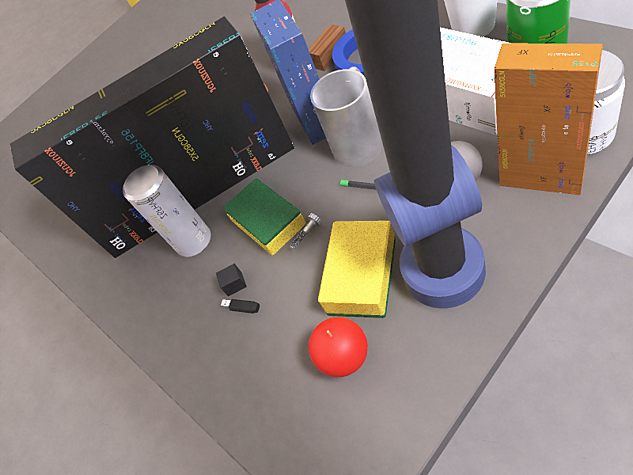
Which is the far one, the sponge at (264, 216) or the box at (545, 113)?
The sponge
quick q: the can at (166, 210) under 1000 millimetres from the cam?
Yep
how far away is the can at (166, 210) from the sponge at (264, 216)
120 millimetres
depth from camera for the block at (231, 279)
671 millimetres
How far does the block at (231, 279) sit from the box at (545, 113)?
389 millimetres
Which sits further from the lens, the point at (340, 5) or the point at (236, 55)?
The point at (340, 5)
How far do you reckon the point at (361, 67) is from the point at (31, 146)?
452 millimetres
What depth does the camera see the point at (542, 315) at?
1380 millimetres
